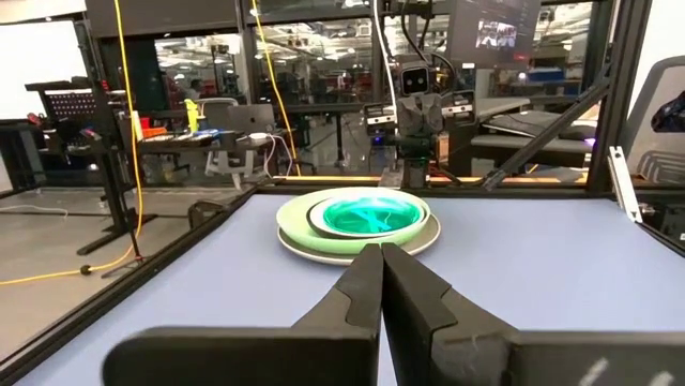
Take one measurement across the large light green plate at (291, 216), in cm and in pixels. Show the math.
Real size ≈ 24.0 cm
Opposite edges: (277, 220), (427, 220)
Size in pixels = 427 - 277 = 150 px
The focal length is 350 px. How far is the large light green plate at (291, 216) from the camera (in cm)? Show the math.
Depth = focal length * real size / size in pixels = 350 * 24.0 / 150 = 56.0 cm
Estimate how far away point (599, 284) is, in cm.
42.8
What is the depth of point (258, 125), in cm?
244.4
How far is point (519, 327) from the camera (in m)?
0.361
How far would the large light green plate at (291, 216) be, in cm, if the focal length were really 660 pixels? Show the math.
Depth = focal length * real size / size in pixels = 660 * 24.0 / 150 = 105.6 cm
